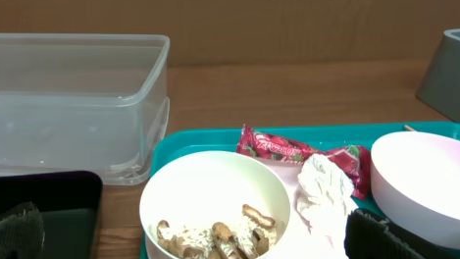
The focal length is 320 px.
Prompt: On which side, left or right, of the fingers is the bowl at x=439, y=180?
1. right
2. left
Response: 1

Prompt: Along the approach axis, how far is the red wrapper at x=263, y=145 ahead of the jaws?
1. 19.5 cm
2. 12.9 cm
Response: 1

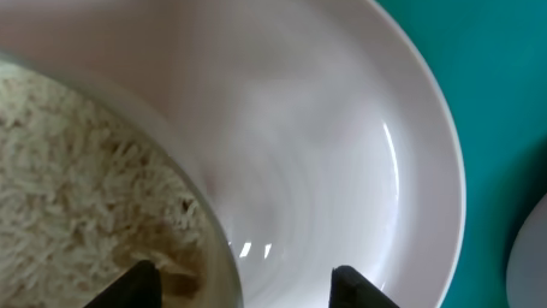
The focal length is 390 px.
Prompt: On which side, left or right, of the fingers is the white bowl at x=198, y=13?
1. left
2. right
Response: 1

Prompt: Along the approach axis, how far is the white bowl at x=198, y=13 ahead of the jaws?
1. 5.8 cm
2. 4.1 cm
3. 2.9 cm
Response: 2

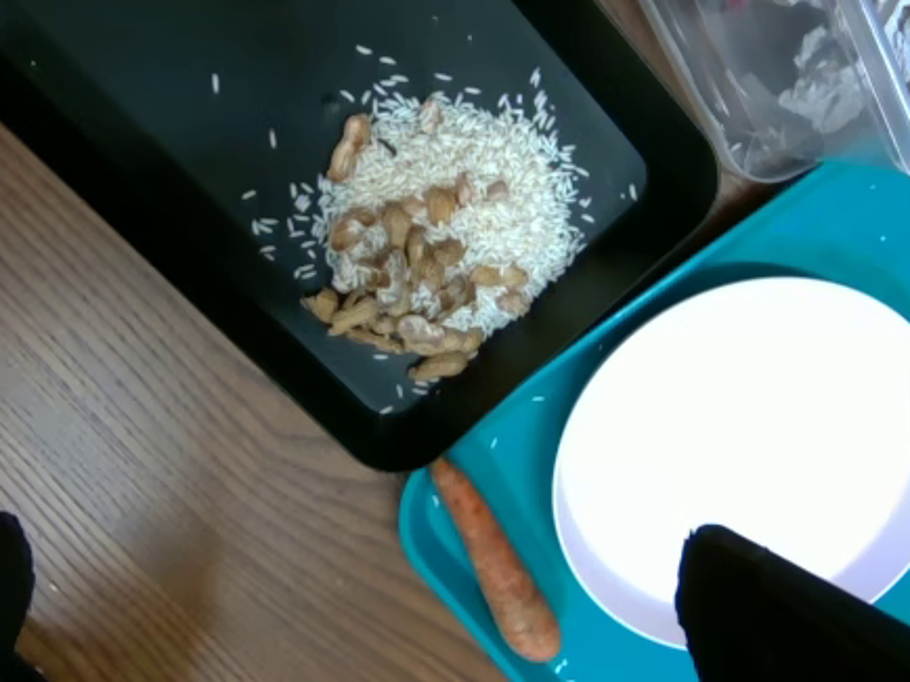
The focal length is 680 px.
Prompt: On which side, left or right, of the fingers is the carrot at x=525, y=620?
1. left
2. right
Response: 2

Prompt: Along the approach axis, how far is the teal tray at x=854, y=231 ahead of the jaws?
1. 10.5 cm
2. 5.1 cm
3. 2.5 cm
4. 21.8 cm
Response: 4

